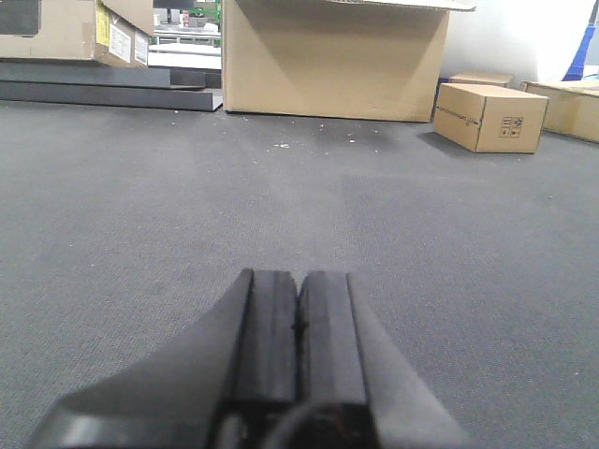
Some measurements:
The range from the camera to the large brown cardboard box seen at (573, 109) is 0.924 metres.
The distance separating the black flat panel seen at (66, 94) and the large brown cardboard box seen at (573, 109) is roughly 1.010 metres.
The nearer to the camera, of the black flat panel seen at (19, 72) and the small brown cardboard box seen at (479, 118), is the small brown cardboard box.
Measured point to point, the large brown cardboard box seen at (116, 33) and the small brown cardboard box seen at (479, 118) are 0.731 metres apart.
